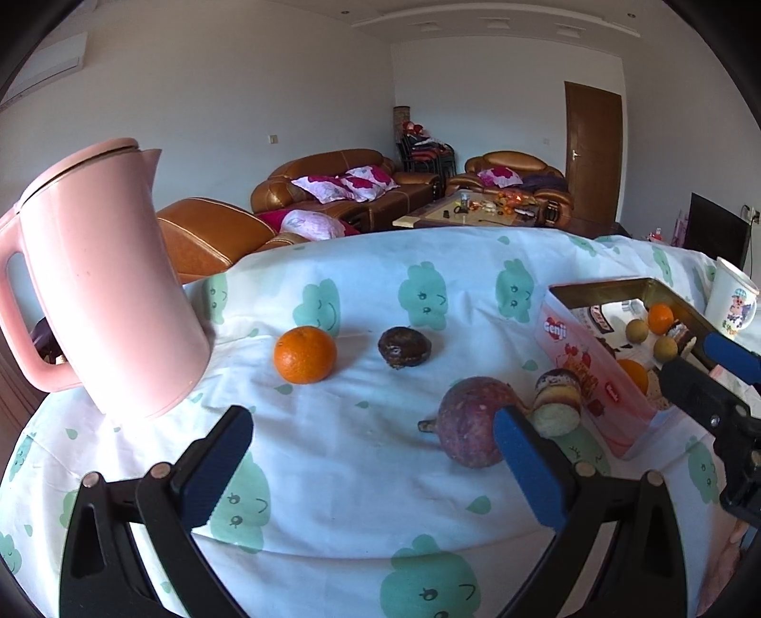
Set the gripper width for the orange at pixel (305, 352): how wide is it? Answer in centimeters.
4.6 cm
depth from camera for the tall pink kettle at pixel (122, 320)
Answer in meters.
0.152 m
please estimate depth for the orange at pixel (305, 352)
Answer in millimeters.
200 mm
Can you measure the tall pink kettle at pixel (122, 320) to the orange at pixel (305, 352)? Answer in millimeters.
142 mm
